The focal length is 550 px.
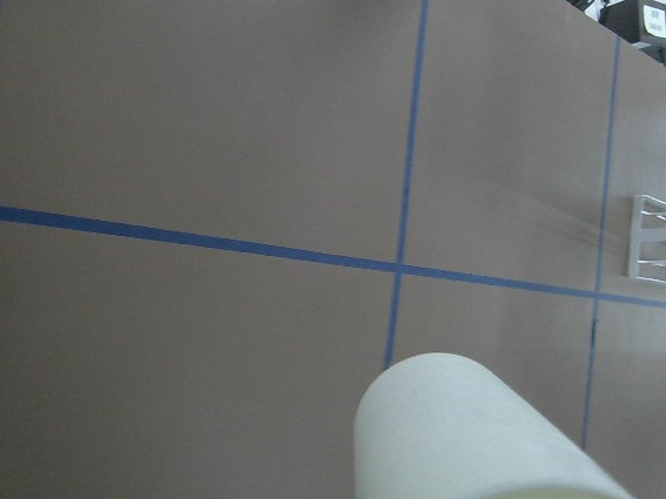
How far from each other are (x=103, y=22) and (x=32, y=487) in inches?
13.62

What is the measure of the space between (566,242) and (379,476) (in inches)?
26.85

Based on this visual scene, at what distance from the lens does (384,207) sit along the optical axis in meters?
0.573

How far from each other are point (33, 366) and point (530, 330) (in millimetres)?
575

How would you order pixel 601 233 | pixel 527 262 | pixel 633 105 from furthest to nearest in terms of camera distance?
pixel 633 105 > pixel 601 233 > pixel 527 262

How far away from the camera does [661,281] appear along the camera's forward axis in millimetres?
917

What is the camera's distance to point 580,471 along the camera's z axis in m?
0.144

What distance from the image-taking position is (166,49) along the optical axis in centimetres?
44.1

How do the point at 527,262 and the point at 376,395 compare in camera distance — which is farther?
the point at 527,262

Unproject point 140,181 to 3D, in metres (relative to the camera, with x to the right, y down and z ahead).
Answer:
(-0.152, -0.054, 0.428)

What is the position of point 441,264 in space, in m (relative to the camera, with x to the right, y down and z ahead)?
(0.122, 0.017, 0.622)

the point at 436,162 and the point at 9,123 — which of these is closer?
the point at 9,123

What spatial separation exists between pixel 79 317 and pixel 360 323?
26.5cm

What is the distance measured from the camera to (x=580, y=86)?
0.785 metres

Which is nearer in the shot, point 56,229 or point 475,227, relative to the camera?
point 56,229

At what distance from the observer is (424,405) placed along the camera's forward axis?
186mm

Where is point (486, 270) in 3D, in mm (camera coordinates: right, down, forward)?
(187, 26, 667)

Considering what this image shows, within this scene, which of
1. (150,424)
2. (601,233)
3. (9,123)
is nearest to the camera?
(9,123)

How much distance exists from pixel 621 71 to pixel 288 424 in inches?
29.19

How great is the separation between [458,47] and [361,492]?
0.582 metres

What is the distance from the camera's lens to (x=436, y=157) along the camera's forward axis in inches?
24.28

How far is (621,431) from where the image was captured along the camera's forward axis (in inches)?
33.53

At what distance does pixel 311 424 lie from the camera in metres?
0.520
